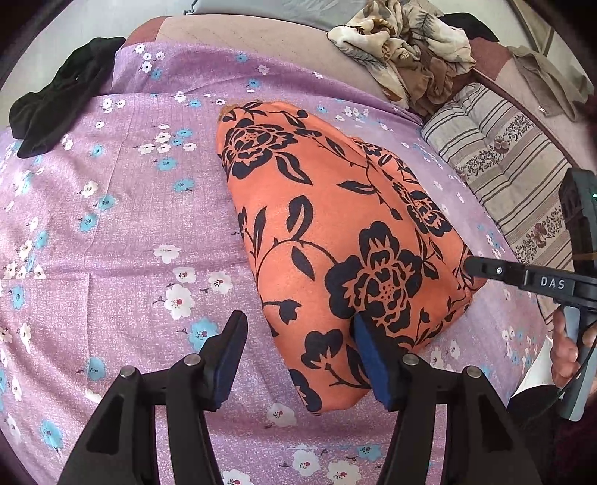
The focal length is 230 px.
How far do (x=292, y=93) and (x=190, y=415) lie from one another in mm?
519

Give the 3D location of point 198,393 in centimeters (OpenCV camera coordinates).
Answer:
(-3.3, 4.6, 6.2)

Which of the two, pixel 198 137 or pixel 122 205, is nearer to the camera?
pixel 122 205

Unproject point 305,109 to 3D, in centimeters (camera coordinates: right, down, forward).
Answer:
(1.6, -29.1, 38.5)

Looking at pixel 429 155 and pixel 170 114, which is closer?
pixel 170 114

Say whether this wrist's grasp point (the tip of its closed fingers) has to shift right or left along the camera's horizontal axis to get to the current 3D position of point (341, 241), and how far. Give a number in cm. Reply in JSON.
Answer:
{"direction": "right", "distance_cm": 2.4}

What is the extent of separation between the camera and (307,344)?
4.33 inches

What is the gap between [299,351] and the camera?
0.366ft

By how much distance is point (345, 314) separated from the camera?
11.4 centimetres

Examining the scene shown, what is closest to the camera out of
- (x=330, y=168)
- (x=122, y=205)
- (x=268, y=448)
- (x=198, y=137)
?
(x=268, y=448)

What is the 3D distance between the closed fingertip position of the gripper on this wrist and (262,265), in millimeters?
36

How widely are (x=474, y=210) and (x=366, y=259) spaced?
1.515ft

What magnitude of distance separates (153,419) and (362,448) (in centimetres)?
13.8

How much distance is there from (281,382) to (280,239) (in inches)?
3.71

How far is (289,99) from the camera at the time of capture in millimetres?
382

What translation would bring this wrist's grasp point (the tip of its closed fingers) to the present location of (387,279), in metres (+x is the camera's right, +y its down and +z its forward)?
(0.054, -0.021, 0.000)

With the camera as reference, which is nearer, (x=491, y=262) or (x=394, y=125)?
(x=491, y=262)

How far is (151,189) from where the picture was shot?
0.195 meters

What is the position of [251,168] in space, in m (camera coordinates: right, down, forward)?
(-0.032, -0.063, 0.152)

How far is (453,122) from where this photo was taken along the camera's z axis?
0.478 m

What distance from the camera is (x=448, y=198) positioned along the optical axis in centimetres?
37.0

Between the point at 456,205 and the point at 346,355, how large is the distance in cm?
41.9

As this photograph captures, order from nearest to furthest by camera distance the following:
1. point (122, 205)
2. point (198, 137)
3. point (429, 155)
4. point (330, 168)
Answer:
point (330, 168), point (122, 205), point (198, 137), point (429, 155)

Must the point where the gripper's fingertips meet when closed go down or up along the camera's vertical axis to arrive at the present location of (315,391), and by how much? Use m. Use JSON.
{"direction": "down", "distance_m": 0.037}

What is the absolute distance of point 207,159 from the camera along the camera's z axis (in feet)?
0.788

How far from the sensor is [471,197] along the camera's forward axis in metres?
0.430

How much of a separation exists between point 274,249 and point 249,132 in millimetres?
114
